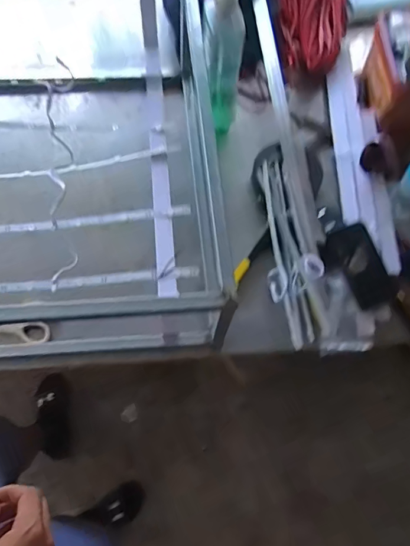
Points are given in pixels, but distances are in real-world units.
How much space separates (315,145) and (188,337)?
48.2 centimetres

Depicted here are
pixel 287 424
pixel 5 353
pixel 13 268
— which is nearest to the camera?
pixel 5 353

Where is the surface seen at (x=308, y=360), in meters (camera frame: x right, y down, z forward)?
(0.326, 0.280, 1.277)

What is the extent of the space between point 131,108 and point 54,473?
3.410ft

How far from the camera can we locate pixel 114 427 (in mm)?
1327

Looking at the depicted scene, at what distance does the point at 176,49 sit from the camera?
0.916 metres

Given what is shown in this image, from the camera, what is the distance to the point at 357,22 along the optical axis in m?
1.045

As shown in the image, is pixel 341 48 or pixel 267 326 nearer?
pixel 267 326

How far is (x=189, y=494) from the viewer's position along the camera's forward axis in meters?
1.219

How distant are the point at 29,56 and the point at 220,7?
46.7 cm

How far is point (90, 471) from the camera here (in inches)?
48.19

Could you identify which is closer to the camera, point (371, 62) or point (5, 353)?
point (5, 353)

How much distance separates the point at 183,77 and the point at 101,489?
3.759ft

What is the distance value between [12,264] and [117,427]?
757 mm

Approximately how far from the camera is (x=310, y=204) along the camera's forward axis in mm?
822

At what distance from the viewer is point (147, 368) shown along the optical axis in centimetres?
136.7

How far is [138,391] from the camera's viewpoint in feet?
4.453

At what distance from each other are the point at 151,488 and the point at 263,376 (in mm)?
506

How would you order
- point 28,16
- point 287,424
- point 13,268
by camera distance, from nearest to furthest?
point 13,268, point 28,16, point 287,424

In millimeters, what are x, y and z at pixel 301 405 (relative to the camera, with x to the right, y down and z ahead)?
(305, 423, 1258)

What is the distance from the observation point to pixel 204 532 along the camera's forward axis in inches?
46.21

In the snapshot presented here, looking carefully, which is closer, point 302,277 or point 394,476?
point 302,277

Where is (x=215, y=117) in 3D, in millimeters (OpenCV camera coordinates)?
(21, -306, 903)
